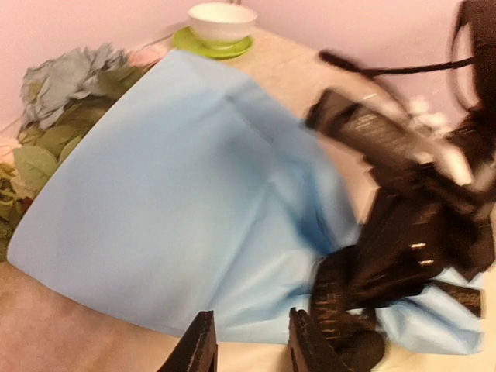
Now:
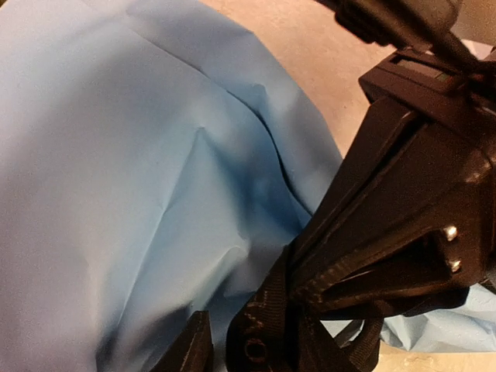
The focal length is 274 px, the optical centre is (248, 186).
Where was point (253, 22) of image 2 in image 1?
[293, 92]
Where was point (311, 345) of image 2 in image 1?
on the gripper
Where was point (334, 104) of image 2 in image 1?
[353, 159]
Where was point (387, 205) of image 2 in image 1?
on the gripper
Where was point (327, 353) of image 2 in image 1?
on the gripper
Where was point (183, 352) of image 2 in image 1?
on the gripper
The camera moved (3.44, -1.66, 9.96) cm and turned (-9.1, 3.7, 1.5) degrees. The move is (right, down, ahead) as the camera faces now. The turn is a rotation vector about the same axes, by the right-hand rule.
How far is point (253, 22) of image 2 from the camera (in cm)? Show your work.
Same point in image 1: (293, 92)
Lens distortion: too large to triangulate
Depth by eye ≈ 29.3 cm
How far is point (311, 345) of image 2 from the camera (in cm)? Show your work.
Same point in image 1: it moves with the camera, so can't triangulate
Depth by eye ≈ 6.9 cm
